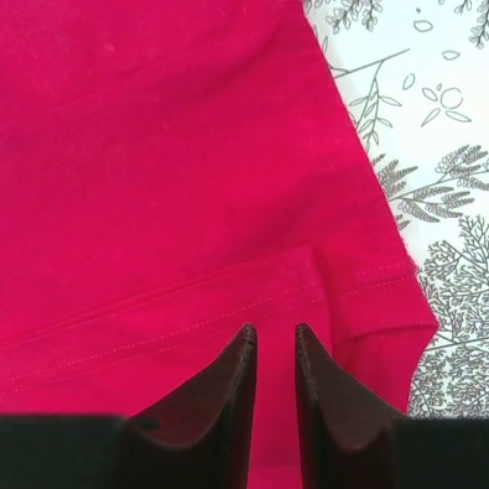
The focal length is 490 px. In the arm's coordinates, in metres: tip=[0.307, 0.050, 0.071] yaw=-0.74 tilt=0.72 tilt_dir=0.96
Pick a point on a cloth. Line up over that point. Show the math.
Cloth: pixel (128, 175)
Spot straight below the gripper: (291, 296)
Error right in the image: about -0.068 m
Error up in the image: about 0.051 m
Image right, in the arm's axes = (cos(yaw), sin(yaw)) = (cos(-0.74), sin(-0.74)) = (0.738, -0.674)
Image up, in the arm's axes = (-sin(yaw), cos(yaw)) = (0.674, 0.738)
Move = error right * image right + error up * image up = -0.068 * (0.738, -0.674) + 0.051 * (0.674, 0.738) = (-0.016, 0.083) m
New position = tip + move = (0.307, 0.050) + (-0.016, 0.083) = (0.291, 0.133) m
Distance to move = sqrt((-0.016)^2 + 0.083^2) = 0.085 m
Lined up already (within 0.02 m)? 0.085 >= 0.02, so no
